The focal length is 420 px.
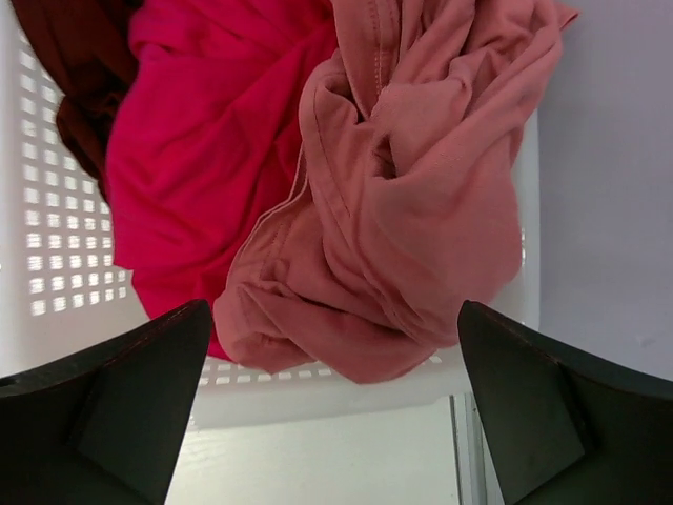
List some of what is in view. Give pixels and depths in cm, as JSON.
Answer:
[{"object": "white lattice basket", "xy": [63, 242], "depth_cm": 20.5}, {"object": "crimson-magenta t-shirt", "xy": [201, 158], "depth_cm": 20.2}, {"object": "salmon-pink t-shirt", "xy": [421, 210], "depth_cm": 17.0}]

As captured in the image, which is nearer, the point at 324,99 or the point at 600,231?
the point at 324,99

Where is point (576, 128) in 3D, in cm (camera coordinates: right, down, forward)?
(14.2, -7.1, 23.9)

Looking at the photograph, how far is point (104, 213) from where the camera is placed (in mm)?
236

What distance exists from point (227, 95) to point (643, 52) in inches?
7.98

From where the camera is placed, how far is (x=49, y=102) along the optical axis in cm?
19.9

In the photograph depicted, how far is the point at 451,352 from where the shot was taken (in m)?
0.218

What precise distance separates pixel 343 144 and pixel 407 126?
3.4 cm

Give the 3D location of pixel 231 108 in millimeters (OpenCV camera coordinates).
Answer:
(-48, -68, 199)

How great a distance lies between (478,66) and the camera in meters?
0.176

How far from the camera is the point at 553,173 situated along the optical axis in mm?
258

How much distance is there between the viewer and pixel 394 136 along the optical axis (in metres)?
0.170

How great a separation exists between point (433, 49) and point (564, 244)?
15.4 cm

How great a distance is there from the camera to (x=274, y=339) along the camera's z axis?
0.212 meters

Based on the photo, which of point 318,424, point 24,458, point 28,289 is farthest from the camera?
point 318,424

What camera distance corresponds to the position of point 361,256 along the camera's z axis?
0.655ft

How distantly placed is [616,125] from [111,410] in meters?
0.254
